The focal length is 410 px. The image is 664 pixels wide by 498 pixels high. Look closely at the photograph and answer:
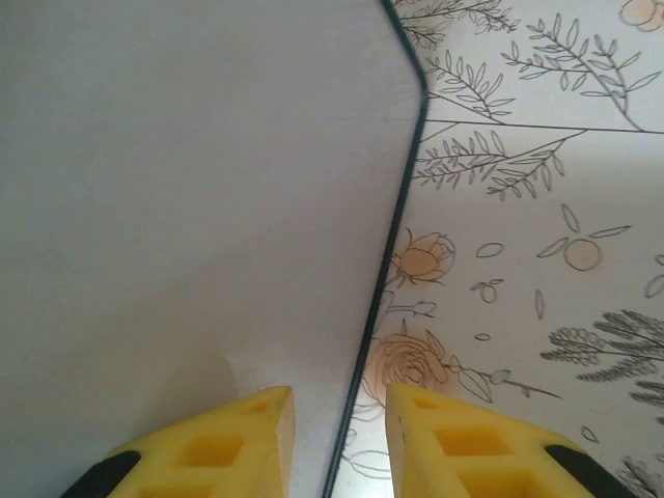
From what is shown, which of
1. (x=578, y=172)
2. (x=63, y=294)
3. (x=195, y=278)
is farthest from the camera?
(x=578, y=172)

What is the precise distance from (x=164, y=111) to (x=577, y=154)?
0.116 m

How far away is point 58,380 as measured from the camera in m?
0.062

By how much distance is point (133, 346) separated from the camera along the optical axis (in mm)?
72

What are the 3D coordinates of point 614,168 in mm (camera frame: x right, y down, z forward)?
(82, -23, 117)

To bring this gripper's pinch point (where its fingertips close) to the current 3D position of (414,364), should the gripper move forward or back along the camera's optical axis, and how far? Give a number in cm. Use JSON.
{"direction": "forward", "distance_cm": 4.0}

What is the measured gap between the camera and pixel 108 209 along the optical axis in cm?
6.5

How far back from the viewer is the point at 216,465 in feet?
0.229

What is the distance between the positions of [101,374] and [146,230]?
2.5 cm

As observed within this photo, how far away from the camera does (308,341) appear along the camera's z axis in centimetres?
11.9

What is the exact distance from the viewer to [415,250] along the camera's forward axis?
14.2 centimetres

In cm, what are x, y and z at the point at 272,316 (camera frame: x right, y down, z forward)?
(-1.6, 1.8, 10.5)

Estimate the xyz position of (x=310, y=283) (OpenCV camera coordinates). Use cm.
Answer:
(-0.7, 1.0, 11.8)

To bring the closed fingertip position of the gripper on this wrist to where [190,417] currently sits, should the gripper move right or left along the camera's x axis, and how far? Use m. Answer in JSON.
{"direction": "left", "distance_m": 0.031}

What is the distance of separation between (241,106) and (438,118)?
0.087 metres

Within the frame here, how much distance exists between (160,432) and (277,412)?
2.1cm

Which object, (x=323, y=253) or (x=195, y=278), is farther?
(x=323, y=253)

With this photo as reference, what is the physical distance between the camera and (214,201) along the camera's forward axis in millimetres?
84

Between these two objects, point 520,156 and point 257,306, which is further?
point 520,156

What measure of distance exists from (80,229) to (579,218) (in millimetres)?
125

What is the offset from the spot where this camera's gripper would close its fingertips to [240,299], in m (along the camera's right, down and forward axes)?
(-0.023, -0.024, 0.001)

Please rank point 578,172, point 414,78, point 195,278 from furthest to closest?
point 414,78 > point 578,172 > point 195,278

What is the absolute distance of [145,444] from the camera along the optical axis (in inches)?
2.64

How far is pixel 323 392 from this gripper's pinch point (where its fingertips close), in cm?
3.5

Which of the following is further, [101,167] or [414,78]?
[414,78]

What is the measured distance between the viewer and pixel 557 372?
0.113 m
